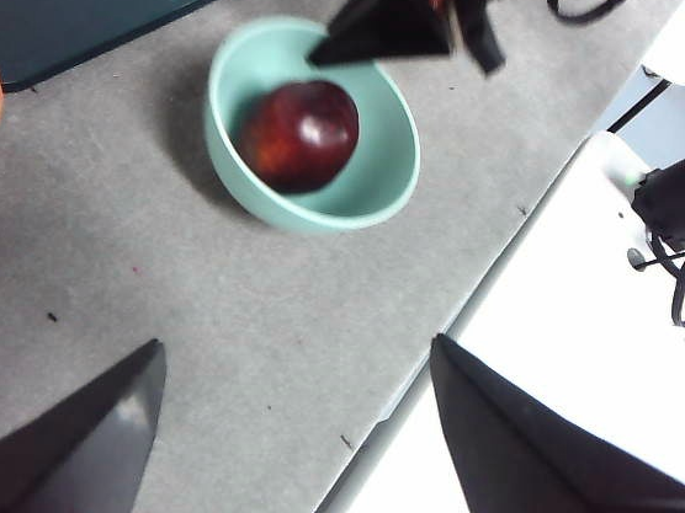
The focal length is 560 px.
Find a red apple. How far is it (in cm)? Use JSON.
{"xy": [299, 137], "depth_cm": 29.0}
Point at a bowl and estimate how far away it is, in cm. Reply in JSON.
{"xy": [261, 57], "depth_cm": 31.8}
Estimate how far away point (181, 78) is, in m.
0.34
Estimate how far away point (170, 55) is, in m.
0.34
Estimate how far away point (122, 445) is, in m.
0.10
